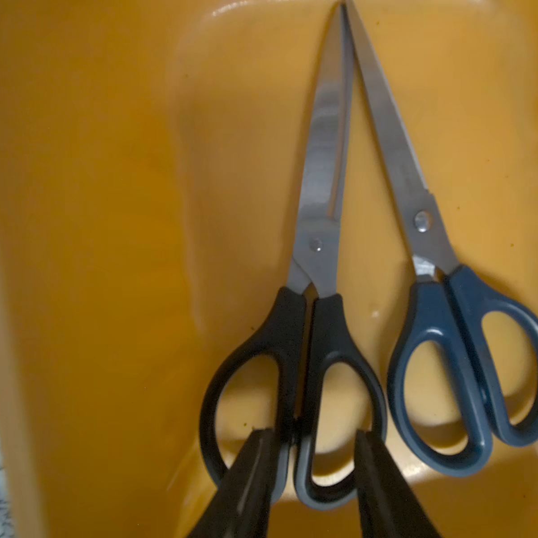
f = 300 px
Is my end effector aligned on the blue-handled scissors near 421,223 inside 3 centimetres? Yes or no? No
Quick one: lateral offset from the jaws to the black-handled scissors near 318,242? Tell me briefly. That's 0.2 centimetres to the right.
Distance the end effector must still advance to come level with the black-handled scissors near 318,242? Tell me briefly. Estimated 4.3 centimetres.
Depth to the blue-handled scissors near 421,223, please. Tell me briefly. 11.6 centimetres.
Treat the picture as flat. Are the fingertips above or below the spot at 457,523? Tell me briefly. The fingertips appear above the spot at 457,523 in the picture.
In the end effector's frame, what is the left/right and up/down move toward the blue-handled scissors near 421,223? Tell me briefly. Shift 4.2 centimetres to the right and 5.2 centimetres up.
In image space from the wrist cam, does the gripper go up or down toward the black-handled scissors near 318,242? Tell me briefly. Shift up.
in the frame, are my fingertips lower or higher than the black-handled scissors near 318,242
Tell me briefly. In the frame, the fingertips appear lower than the black-handled scissors near 318,242.
